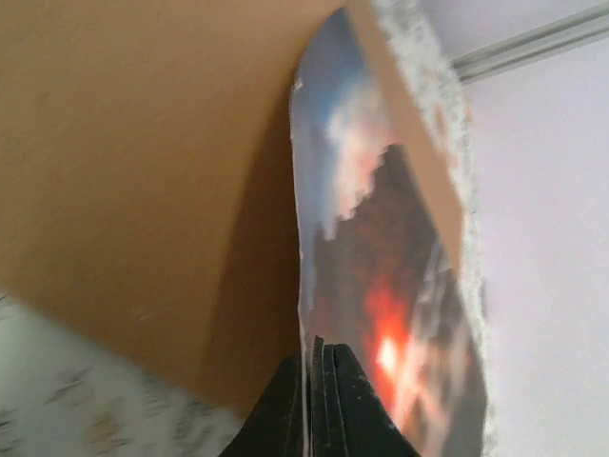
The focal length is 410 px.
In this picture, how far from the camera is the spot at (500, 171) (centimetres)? 55.1 cm
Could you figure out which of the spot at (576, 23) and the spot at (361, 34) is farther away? the spot at (576, 23)
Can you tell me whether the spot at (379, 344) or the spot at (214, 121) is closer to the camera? the spot at (214, 121)
